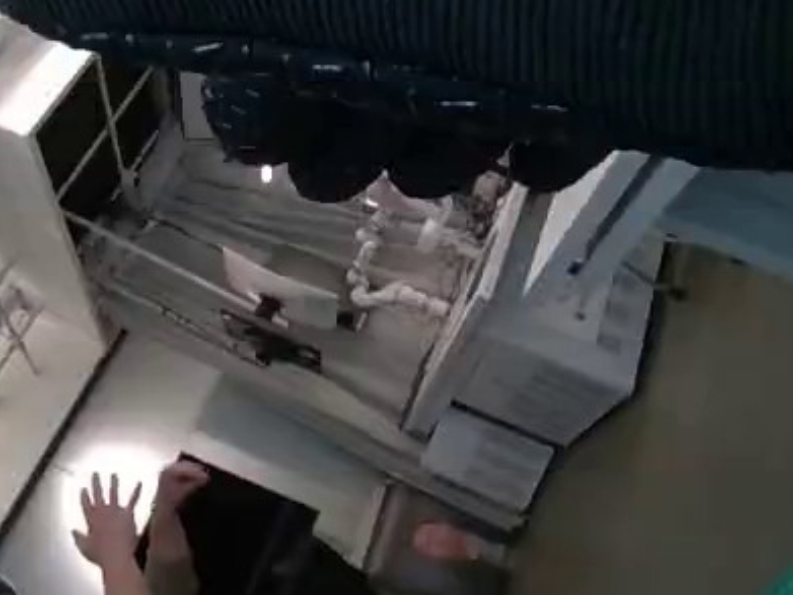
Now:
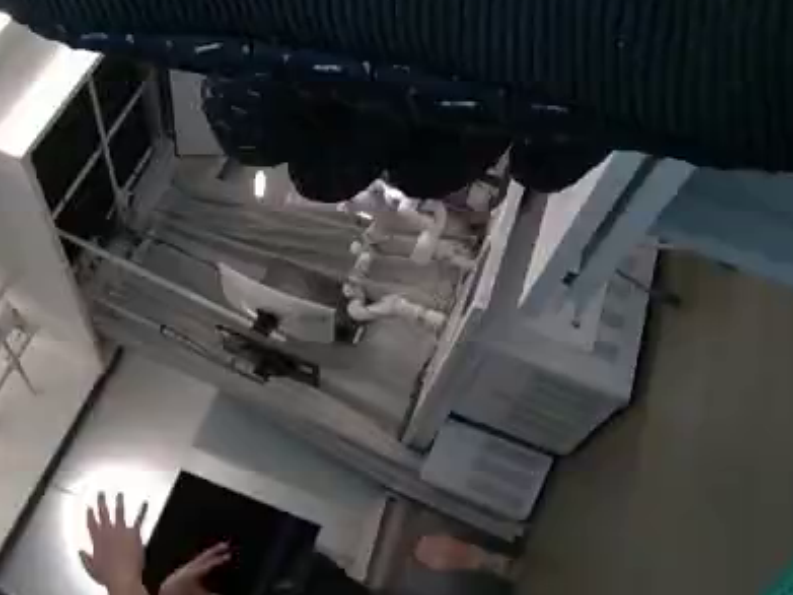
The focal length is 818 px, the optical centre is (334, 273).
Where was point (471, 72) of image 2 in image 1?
on the gripper
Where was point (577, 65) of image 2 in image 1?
on the gripper
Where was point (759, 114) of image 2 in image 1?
on the gripper
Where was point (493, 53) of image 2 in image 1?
on the gripper
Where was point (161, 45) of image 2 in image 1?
on the gripper
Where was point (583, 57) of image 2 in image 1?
on the gripper
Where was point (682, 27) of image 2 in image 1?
on the gripper
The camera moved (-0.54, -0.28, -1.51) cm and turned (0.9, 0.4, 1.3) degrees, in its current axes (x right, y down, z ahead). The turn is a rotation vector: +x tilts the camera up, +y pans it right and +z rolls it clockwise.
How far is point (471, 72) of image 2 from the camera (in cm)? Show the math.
In image 1: it moves with the camera, so can't triangulate
Estimated depth ~ 7.5 cm
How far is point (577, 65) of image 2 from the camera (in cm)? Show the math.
In image 1: it moves with the camera, so can't triangulate
Estimated depth ~ 7.1 cm
